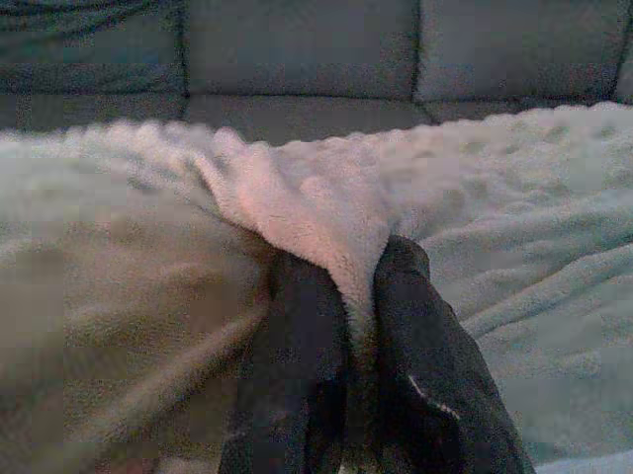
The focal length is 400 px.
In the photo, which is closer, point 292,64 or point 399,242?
point 399,242

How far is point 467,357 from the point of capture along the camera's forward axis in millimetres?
61

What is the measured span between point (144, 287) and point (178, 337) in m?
0.01

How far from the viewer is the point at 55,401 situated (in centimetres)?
6.3

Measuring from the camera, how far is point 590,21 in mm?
907

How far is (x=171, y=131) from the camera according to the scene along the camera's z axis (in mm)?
141

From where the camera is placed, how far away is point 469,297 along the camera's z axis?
106 mm

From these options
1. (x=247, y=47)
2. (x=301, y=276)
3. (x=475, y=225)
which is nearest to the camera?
(x=301, y=276)

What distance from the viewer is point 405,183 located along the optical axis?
0.459ft

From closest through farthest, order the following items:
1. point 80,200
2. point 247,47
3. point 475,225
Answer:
1. point 80,200
2. point 475,225
3. point 247,47

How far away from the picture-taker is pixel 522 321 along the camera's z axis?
103 millimetres

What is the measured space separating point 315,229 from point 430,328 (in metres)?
0.03

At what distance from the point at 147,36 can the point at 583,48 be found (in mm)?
975

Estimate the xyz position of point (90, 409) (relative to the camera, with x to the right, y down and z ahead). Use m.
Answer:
(-0.037, 0.028, 0.064)

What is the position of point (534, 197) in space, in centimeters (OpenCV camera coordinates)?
(7.4, -1.4, 13.8)

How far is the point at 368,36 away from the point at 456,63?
0.694 ft

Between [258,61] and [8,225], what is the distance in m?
0.87

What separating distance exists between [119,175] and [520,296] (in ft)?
0.38

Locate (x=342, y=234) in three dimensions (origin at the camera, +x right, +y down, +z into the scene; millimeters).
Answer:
(4, 0, 78)

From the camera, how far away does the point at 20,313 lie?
66 mm

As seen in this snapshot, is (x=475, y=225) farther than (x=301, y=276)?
Yes

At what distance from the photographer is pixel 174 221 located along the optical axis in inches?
3.70

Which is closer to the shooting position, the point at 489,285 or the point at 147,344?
the point at 147,344
